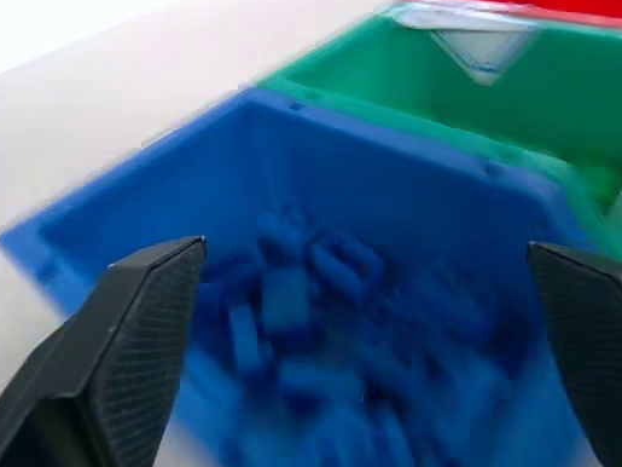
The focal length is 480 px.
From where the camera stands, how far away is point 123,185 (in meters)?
0.19

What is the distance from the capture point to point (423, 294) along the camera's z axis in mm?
188

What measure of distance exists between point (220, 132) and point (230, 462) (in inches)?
5.44

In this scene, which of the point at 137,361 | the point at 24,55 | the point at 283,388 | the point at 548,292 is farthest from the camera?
the point at 24,55

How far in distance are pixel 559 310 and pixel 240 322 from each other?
0.455ft

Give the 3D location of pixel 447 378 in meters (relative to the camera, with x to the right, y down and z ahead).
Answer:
(0.047, 0.050, 0.164)

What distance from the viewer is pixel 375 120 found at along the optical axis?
187 millimetres

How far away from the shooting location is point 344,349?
0.625 feet

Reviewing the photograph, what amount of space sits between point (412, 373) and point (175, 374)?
0.11m

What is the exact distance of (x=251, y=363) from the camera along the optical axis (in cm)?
18.6

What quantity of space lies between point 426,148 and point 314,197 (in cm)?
7.1

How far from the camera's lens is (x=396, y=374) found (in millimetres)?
172

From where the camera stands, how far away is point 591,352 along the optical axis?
0.246ft

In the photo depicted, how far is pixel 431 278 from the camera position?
7.50 inches

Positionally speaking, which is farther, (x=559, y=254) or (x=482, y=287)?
(x=482, y=287)

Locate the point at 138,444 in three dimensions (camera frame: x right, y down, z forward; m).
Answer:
(-0.025, 0.030, 0.070)

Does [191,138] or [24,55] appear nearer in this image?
[191,138]

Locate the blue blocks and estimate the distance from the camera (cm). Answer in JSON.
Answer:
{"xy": [312, 311], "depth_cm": 20.1}
